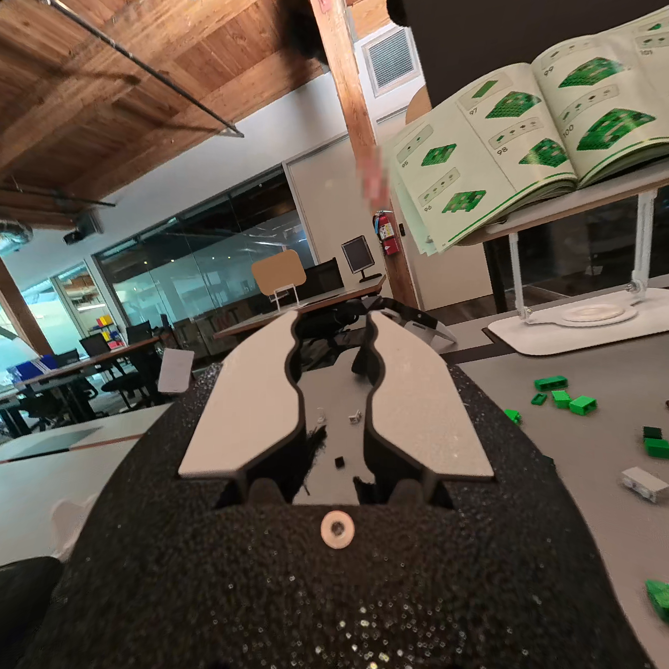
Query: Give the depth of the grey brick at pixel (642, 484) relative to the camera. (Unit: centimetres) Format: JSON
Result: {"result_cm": 15.6}
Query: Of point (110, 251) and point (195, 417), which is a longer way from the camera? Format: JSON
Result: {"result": "point (110, 251)"}
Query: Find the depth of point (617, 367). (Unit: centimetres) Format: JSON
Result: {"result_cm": 27.3}
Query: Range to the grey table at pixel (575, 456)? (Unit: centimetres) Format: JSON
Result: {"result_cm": 19.5}
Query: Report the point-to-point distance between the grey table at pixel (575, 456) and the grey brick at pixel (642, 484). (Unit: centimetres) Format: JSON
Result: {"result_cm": 3.9}
